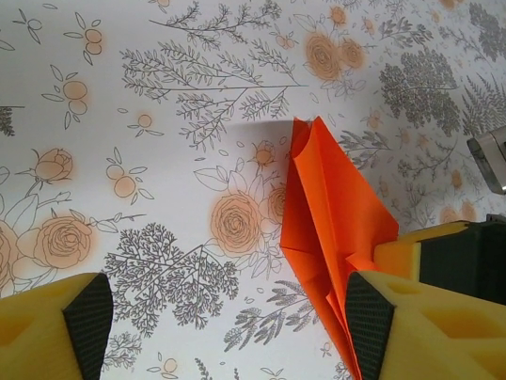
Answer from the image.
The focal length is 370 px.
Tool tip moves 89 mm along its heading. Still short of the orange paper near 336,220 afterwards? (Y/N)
Y
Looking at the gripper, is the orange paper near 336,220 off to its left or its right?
right
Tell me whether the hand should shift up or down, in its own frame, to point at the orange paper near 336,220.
down
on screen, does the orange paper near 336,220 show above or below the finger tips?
above
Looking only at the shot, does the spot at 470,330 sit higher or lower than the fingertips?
lower
